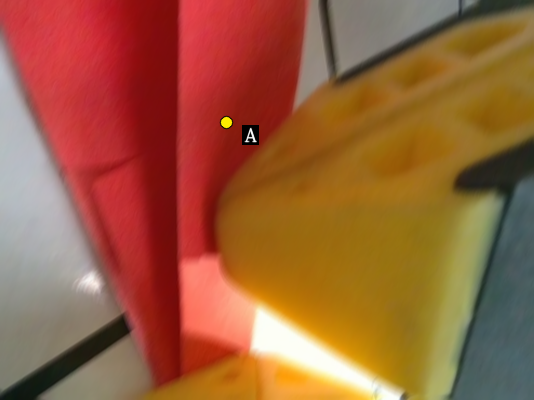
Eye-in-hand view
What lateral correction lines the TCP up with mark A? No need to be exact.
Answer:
5 millimeters left
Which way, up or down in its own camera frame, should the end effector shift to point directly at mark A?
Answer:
up
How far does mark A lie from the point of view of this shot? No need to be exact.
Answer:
~72 millimeters
